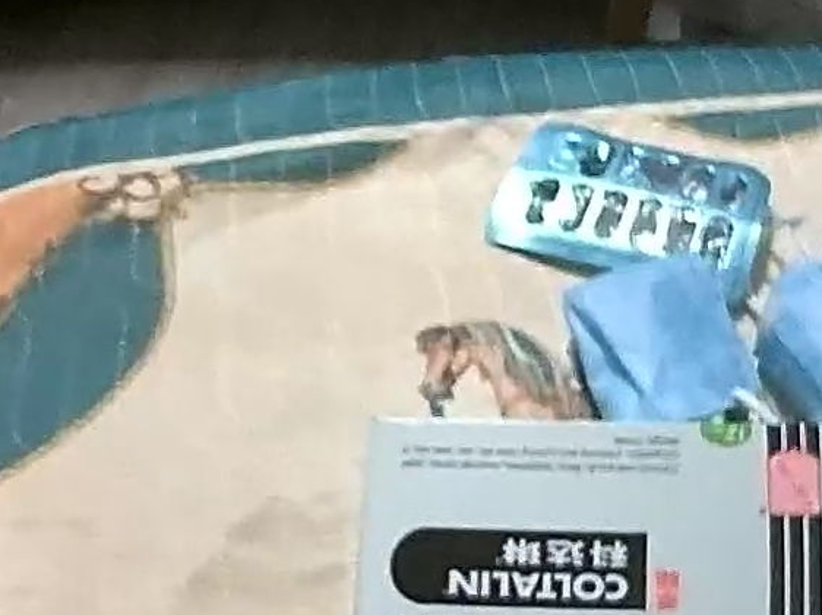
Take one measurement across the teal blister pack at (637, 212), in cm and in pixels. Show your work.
Real size ≈ 10.4 cm
Endpoints: (500, 181), (769, 243)
Apparent size = √((769 - 500)² + (243 - 181)²) = 276 px
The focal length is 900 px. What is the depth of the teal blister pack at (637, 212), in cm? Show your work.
Distance = focal length · real size / apparent size = 900 · 10.4 / 276 = 33.9 cm
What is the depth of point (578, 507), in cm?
22.8
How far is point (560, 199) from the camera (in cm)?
33.0
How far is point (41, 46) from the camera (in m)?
0.84
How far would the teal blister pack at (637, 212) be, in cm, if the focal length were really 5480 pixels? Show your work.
Distance = focal length · real size / apparent size = 5480 · 10.4 / 276 = 206.5 cm
